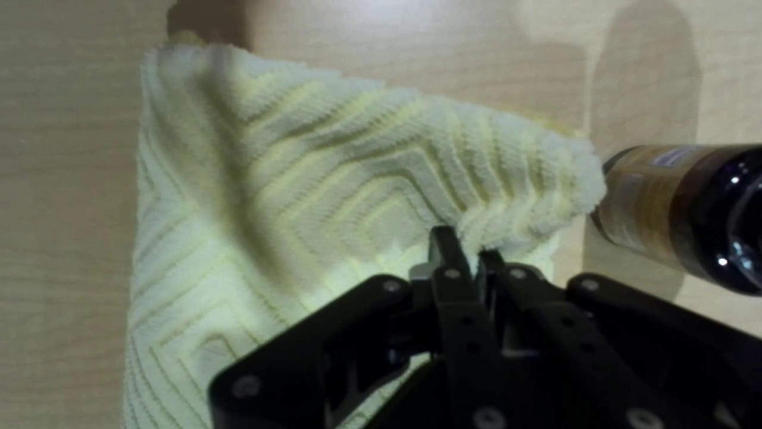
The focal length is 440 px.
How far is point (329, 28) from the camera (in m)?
0.178
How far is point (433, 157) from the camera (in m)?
0.163
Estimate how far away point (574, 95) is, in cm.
18.6
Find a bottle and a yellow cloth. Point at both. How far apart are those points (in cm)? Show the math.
Bottle: pixel (678, 212), depth ≈ 13.5 cm
Yellow cloth: pixel (308, 165), depth ≈ 17.0 cm
Gap across the image ≈ 12.2 cm
Depth gap = 17.0 - 13.5 = 3.5 cm
Total distance = √(gap across the image² + depth gap²) = √(12.2² + 3.5²) = 12.7 cm
